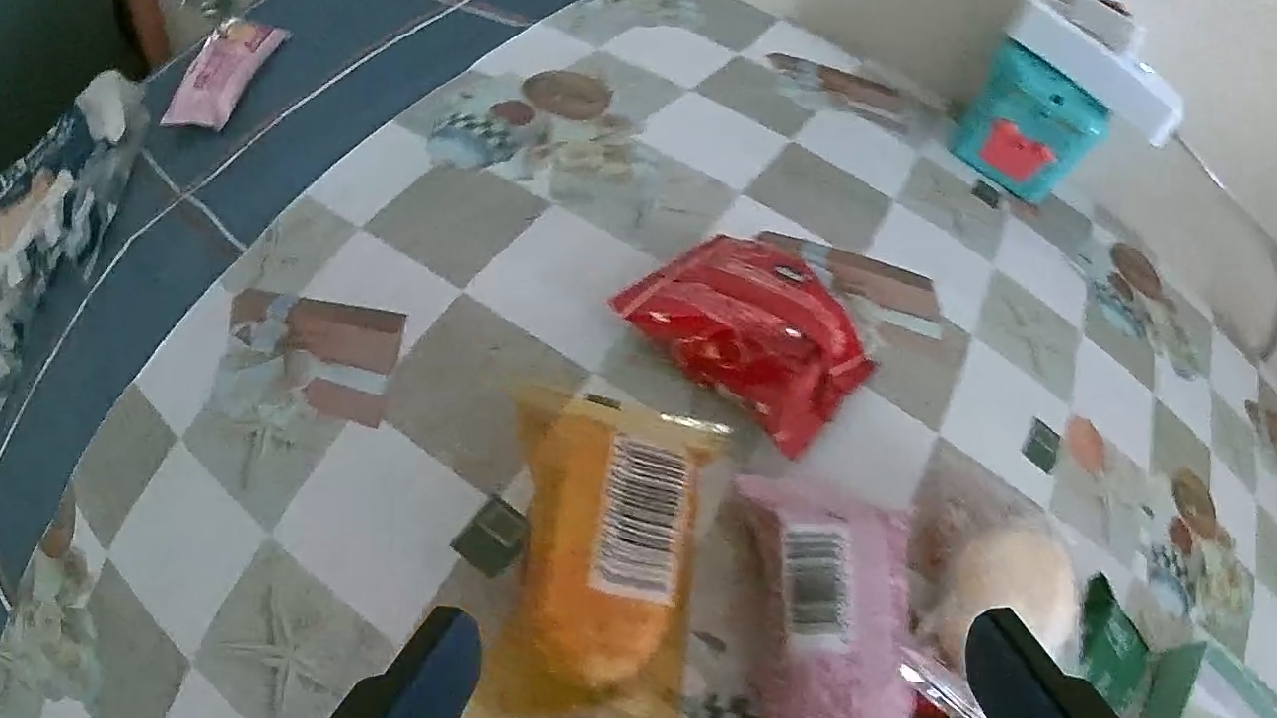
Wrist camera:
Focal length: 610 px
Starting a slow downward pan at the top of the picture, which would a viewer see before the other: the crinkled red packet at (752, 338) or the orange packet at (604, 555)? -> The crinkled red packet
If the orange packet at (604, 555) had been mistakenly moved to exactly where the pink packet at (826, 634) is, which way would it need to go back in the image, left or right? -> Left
Pushing a blind up over this picture from the bottom, which disappears first: the crinkled red packet at (752, 338) or the orange packet at (604, 555)? -> The orange packet
When the wrist drifts left in the image from above the pink packet at (826, 634), is it going away from or toward the orange packet at (604, 555)? -> Toward
